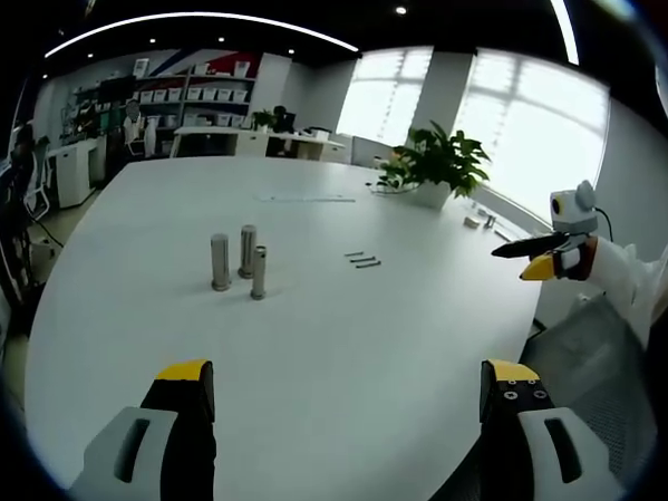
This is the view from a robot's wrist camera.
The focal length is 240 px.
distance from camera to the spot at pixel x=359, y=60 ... 343 centimetres
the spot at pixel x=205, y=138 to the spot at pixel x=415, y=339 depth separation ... 318 centimetres
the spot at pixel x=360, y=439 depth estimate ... 14 centimetres
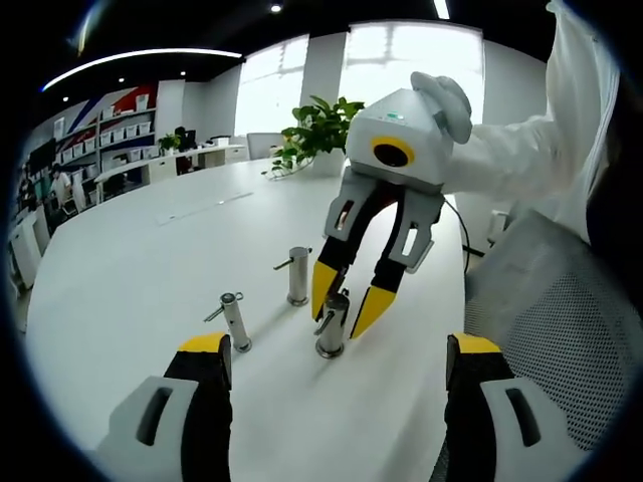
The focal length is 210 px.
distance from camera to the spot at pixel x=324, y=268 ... 17 centimetres
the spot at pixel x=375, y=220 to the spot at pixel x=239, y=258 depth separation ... 20 centimetres
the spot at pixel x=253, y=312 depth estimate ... 21 centimetres
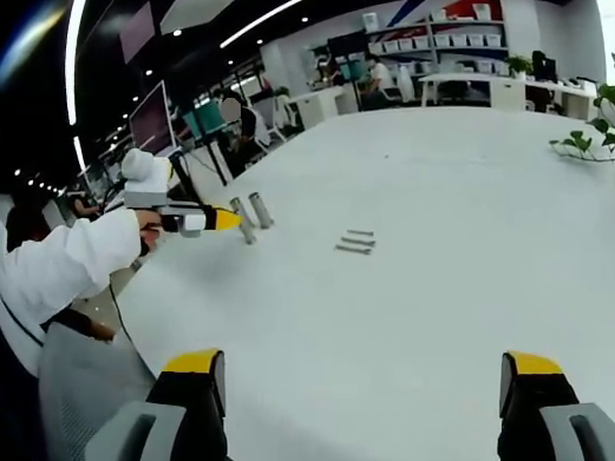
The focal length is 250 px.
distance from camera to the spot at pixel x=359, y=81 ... 353 centimetres
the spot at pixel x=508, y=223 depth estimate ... 25 centimetres
